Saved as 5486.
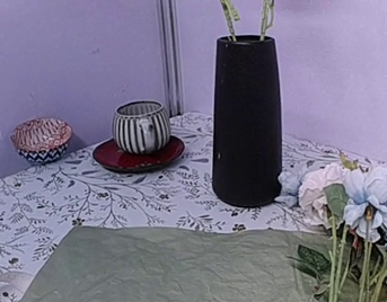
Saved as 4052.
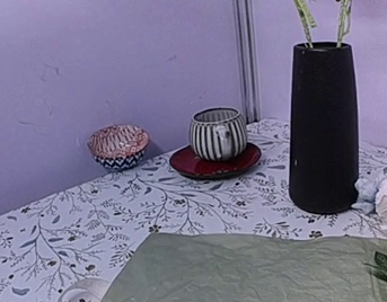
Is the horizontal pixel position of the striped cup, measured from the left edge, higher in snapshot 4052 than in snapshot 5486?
Yes.
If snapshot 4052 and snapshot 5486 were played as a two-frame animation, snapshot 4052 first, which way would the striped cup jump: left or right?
Left.
